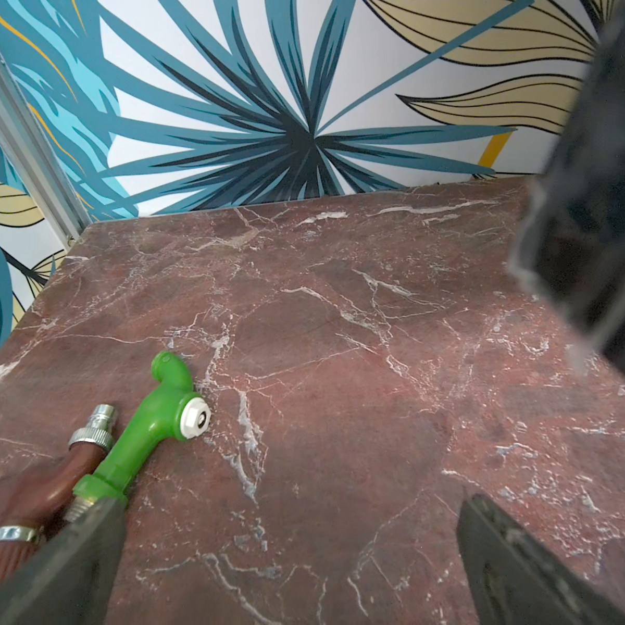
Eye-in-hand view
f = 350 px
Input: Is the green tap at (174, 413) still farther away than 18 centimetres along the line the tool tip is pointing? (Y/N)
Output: N.
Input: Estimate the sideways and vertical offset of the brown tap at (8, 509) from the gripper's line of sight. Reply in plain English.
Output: Approximately 14.7 centimetres to the left and 7.9 centimetres down.
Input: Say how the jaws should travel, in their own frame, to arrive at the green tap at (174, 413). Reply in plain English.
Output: Using the gripper's own axes, the move from the fingertips to the green tap at (174, 413) is 6.8 centimetres to the left, 5.4 centimetres down and 9.5 centimetres forward.
